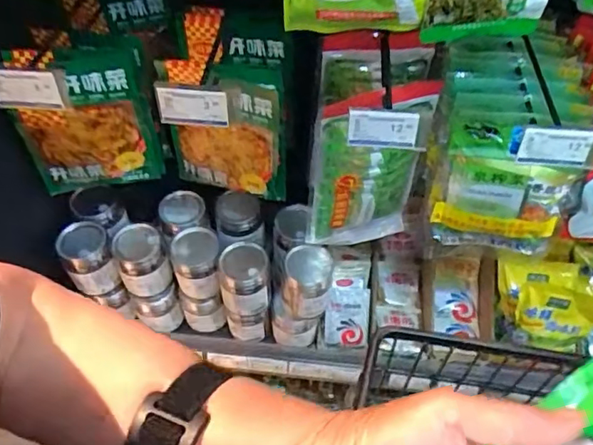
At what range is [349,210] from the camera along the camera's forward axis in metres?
0.706

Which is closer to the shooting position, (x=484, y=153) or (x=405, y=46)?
(x=484, y=153)

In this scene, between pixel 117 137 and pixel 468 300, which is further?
pixel 468 300

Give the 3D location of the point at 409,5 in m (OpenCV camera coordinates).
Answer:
(0.109, -0.209, 0.509)

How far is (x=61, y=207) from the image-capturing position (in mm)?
810

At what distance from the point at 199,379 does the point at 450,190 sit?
17.83 inches

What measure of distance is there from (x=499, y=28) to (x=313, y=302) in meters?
0.428

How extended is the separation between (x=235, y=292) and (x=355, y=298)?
22.8 cm

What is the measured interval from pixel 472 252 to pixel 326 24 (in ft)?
1.743

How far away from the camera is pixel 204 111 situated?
529 millimetres

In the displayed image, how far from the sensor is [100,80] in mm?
616

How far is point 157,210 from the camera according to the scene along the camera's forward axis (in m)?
0.806

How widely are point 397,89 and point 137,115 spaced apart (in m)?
0.317

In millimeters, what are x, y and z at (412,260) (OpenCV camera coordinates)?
(211, 69, 963)

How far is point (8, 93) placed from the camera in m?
0.545

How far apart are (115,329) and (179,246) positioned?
1.551 feet

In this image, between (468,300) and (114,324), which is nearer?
(114,324)

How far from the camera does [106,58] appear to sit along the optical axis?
2.053 feet

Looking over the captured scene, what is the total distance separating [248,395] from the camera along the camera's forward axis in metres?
0.272

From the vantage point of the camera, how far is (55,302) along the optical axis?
0.311 metres

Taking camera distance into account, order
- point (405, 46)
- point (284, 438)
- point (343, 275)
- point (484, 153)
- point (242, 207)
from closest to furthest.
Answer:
point (284, 438) → point (484, 153) → point (405, 46) → point (242, 207) → point (343, 275)

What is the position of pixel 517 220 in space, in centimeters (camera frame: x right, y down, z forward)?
(27.1, -0.2, 64.5)

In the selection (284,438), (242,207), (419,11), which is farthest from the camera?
(242,207)
